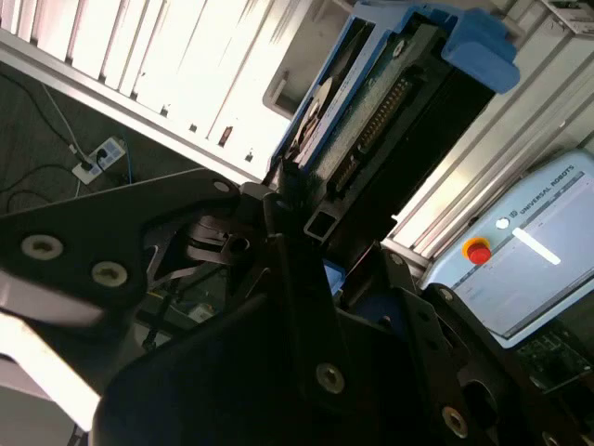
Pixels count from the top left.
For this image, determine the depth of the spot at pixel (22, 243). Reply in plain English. The depth at the spot at pixel (22, 243) is 6.5cm.
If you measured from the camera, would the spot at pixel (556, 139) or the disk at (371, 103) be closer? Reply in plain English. Of the spot at pixel (556, 139) and the disk at (371, 103), the one in front from the camera's view is the disk at (371, 103).
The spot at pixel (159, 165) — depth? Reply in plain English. Along the camera's viewing axis, the spot at pixel (159, 165) is 139.0cm out.
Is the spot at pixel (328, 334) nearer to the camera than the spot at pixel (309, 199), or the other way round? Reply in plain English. Measured from the camera, the closer of the spot at pixel (309, 199) and the spot at pixel (328, 334) is the spot at pixel (328, 334).
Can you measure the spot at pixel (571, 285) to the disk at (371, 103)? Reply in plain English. Between the spot at pixel (571, 285) and the disk at (371, 103), the distance is 60.5cm.
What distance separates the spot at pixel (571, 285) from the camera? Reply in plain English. The range from the camera to the spot at pixel (571, 285) is 55.1cm.
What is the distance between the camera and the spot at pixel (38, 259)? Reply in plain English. The picture puts the spot at pixel (38, 259) at a depth of 6.4cm.
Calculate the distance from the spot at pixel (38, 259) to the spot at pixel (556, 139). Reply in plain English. The estimated distance from the spot at pixel (556, 139) to the spot at pixel (38, 259) is 56.7cm.
